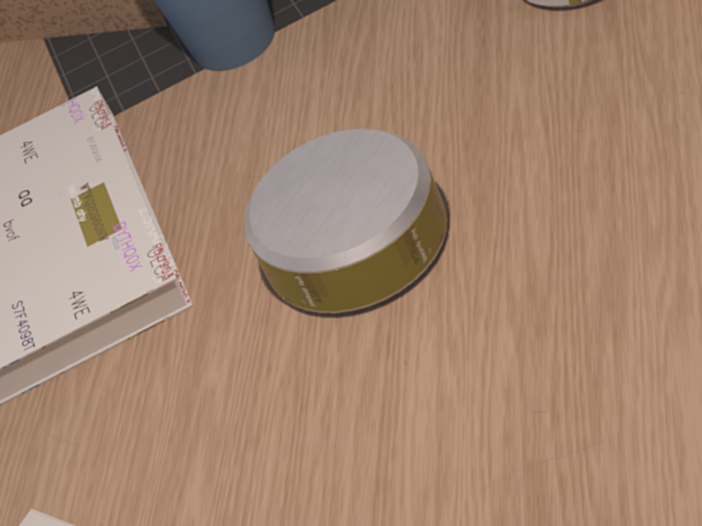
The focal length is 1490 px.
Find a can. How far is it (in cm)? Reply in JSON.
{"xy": [346, 220], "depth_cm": 62.7}
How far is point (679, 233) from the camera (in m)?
0.610
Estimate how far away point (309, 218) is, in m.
0.636
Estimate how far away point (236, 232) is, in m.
0.699
